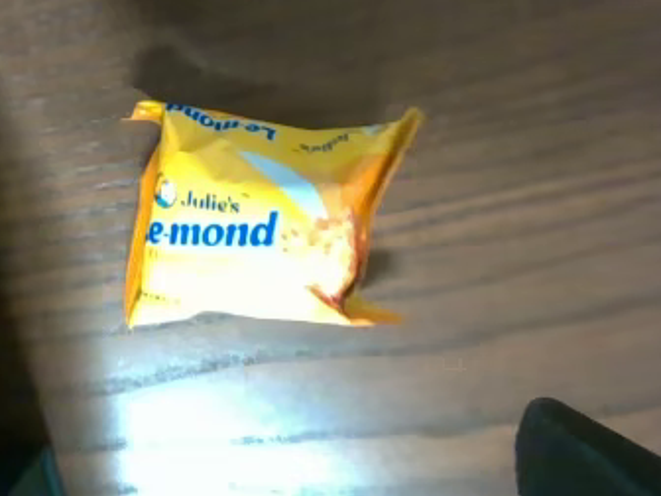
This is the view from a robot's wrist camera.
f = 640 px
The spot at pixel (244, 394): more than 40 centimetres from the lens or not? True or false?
false
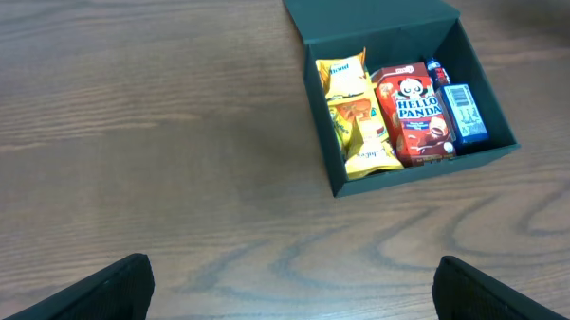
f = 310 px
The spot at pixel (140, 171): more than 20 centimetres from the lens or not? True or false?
true
